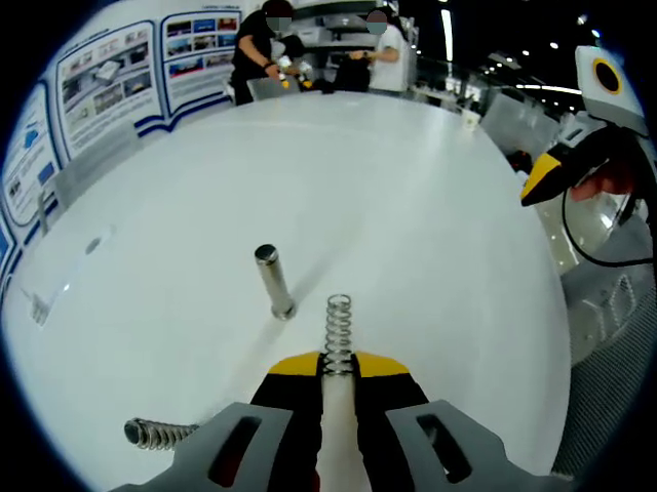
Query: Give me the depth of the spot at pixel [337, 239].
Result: ~19 cm
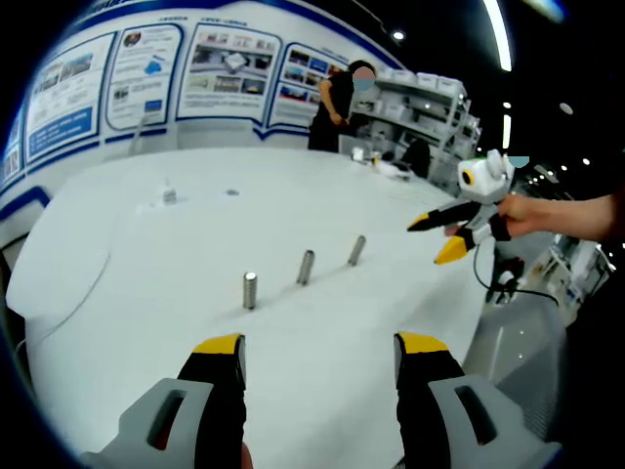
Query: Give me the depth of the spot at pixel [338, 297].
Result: ~29 cm
